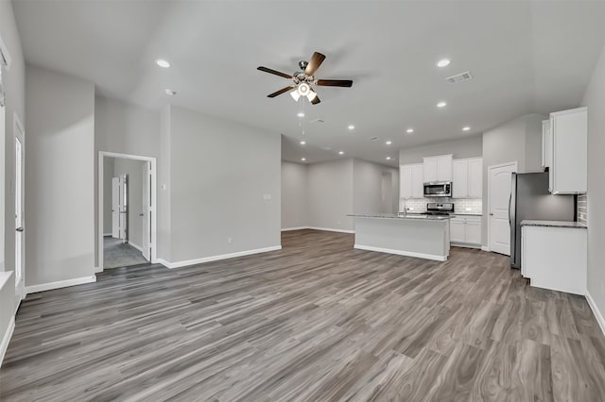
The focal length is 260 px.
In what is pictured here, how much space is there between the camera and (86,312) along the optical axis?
296 cm

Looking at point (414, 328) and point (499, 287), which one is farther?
point (499, 287)

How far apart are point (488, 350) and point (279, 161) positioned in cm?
552

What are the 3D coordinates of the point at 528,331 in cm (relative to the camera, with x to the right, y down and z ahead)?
(221, 128, 255)

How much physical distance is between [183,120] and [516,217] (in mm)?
6539

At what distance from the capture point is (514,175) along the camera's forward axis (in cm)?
488

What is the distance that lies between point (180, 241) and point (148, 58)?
10.2 ft

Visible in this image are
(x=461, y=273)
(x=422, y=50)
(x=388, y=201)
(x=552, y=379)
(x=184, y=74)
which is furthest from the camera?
(x=388, y=201)

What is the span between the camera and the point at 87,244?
4.00 m

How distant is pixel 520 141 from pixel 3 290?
313 inches

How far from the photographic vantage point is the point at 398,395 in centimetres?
170

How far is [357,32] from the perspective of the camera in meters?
2.74

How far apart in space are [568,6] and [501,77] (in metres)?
1.41

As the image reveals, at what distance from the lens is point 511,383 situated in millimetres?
1818

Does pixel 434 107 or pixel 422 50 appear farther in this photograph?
pixel 434 107

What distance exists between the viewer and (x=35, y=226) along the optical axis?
3.59m

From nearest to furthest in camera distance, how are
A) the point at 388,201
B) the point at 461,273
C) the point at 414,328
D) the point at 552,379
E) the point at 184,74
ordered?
1. the point at 552,379
2. the point at 414,328
3. the point at 184,74
4. the point at 461,273
5. the point at 388,201

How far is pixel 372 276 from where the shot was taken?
4.38 meters

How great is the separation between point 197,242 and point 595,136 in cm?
616

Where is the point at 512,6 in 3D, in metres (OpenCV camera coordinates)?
(1.88, -1.74, 2.34)

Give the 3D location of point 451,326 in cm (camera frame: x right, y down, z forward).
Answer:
(149, 127, 262)

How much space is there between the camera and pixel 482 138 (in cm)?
682

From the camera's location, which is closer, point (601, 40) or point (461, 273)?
point (601, 40)
